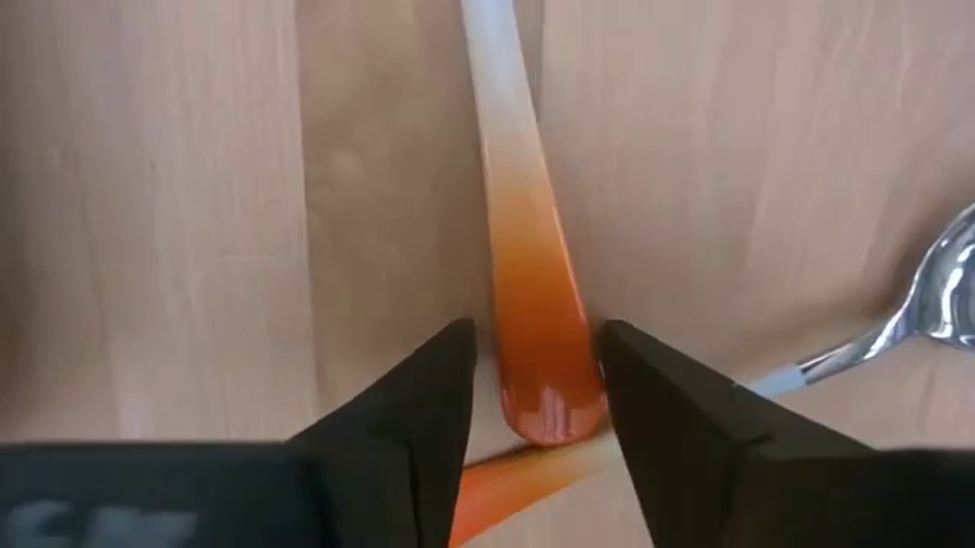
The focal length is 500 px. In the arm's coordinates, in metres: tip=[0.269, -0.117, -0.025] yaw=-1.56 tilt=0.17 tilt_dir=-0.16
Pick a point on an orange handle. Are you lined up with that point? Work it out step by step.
Orange handle: pixel (524, 274)
Where the gripper would land: (532, 355)
Gap right in the image ≈ -0.004 m
Gap up in the image ≈ 0.021 m
Image right, in the arm's axes = (cos(yaw), sin(yaw)) = (cos(-1.56), sin(-1.56)) = (0.011, -1.000)
Image up, in the arm's axes = (-sin(yaw), cos(yaw)) = (1.000, 0.011)
Move = gap right × image right + gap up × image up = -0.004 × (0.011, -1.000) + 0.021 × (1.000, 0.011) = (0.021, 0.004) m
Goal = tip + move = (0.269, -0.117) + (0.021, 0.004) = (0.290, -0.113) m
Distance to move = √(0.021² + 0.004²) = 0.021 m
Lined up (within 0.02 m)? 0.021 ≥ 0.02, so no
